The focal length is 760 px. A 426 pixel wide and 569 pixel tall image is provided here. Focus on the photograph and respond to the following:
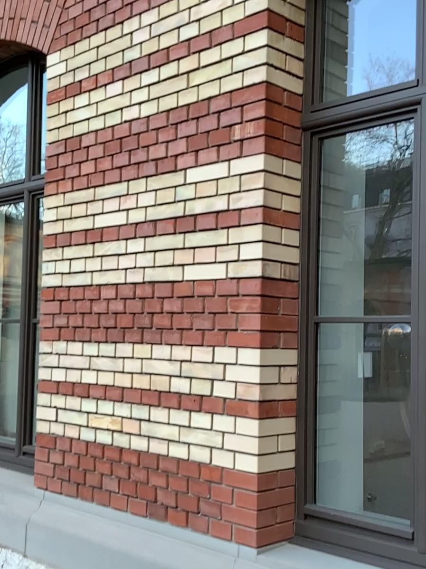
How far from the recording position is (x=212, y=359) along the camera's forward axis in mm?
3122

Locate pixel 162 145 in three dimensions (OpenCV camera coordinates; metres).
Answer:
(-0.23, -0.63, 3.42)

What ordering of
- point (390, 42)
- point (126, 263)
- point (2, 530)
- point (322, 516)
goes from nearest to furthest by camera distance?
point (322, 516), point (126, 263), point (2, 530), point (390, 42)

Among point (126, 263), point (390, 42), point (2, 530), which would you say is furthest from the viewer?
point (390, 42)

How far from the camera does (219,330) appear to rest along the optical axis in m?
3.11

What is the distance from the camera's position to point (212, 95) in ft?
10.6

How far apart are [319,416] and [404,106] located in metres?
1.35

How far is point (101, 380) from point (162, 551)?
2.86ft

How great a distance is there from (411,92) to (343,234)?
0.70 metres

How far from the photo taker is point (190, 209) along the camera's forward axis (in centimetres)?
326

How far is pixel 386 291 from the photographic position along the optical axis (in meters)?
4.81

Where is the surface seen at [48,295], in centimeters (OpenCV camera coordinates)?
(-88, 6, 403)

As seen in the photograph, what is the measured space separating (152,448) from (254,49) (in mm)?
1762

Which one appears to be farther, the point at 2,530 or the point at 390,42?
the point at 390,42

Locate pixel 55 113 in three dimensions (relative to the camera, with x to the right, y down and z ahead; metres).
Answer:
(-0.85, -0.92, 4.07)

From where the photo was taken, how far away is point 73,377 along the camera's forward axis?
12.5 feet

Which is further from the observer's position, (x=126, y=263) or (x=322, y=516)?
(x=126, y=263)

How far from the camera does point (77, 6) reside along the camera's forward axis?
3.97 meters

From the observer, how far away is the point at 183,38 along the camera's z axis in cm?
337

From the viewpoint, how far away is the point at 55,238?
400 cm

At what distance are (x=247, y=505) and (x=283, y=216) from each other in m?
1.14

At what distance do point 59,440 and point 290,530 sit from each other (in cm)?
141
